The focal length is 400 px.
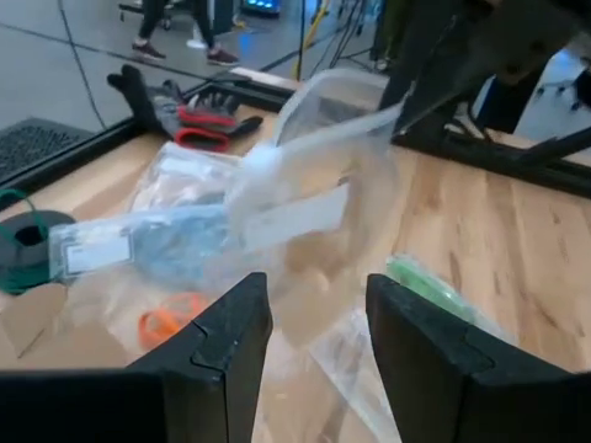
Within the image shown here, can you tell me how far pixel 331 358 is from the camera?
0.991 feet

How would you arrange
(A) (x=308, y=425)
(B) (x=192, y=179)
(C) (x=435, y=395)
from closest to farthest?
(C) (x=435, y=395), (A) (x=308, y=425), (B) (x=192, y=179)

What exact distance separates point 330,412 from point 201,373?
0.784 ft

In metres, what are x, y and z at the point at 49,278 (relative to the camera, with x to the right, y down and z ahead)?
(-0.190, 0.044, 0.301)

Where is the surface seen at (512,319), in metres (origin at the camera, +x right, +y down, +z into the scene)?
(0.197, 0.089, 0.365)

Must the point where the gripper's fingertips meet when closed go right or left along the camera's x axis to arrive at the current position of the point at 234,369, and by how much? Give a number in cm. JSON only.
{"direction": "left", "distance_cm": 1.7}

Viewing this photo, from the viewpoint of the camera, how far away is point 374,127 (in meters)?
0.171

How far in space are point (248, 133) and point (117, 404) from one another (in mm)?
600

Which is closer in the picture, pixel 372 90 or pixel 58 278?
pixel 372 90

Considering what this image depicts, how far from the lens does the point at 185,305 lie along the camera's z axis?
317mm

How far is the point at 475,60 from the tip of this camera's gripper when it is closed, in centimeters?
12.8

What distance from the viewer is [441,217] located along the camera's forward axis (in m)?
0.494

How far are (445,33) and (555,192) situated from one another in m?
0.539

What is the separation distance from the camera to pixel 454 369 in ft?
0.206

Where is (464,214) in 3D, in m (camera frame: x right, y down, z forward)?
(0.213, -0.008, 0.508)

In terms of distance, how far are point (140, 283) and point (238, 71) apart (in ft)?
2.130

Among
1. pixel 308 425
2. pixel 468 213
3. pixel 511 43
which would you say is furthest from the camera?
pixel 468 213

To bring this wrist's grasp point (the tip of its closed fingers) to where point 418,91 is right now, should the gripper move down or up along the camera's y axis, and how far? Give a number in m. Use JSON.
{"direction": "up", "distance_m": 0.078}

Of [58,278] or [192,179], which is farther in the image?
[192,179]

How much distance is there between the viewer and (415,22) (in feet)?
0.564

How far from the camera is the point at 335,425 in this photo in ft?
0.853

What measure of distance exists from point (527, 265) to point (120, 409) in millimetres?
483

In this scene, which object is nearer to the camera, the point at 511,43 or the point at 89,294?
the point at 511,43

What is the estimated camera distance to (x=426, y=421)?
0.073 metres

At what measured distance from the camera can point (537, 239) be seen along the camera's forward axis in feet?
1.590

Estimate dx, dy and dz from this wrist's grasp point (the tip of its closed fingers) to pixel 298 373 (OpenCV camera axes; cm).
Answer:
(-0.5, 9.0, 17.8)

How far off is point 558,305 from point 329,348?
0.243 m
